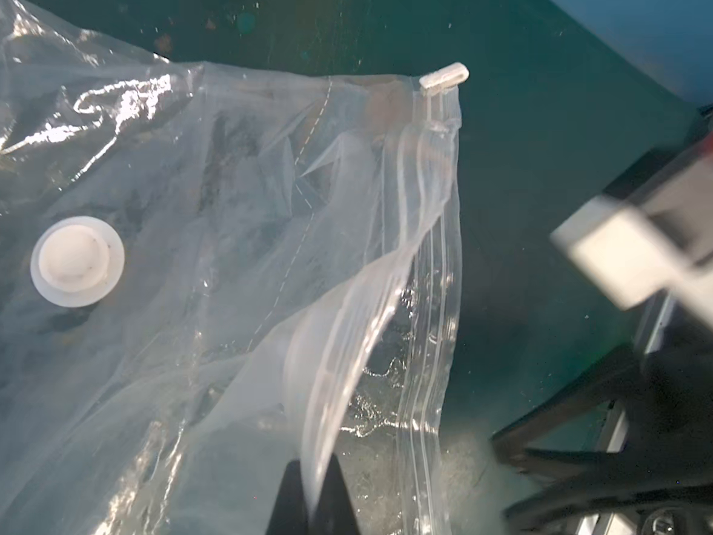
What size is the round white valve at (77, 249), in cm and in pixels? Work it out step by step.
Physical size ≈ 5.3 cm
Edge pixels: (77, 216), (77, 307)
Apparent size = 307 - 216 = 91 px
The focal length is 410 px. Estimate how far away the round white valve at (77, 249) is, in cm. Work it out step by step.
Depth = focal length × physical size / apparent size = 410 × 5.3 / 91 = 23.9 cm
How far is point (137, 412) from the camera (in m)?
0.23
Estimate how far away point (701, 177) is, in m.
0.13
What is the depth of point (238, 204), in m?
0.28
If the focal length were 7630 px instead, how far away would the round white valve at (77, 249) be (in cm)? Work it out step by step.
Depth = focal length × physical size / apparent size = 7630 × 5.3 / 91 = 444.4 cm
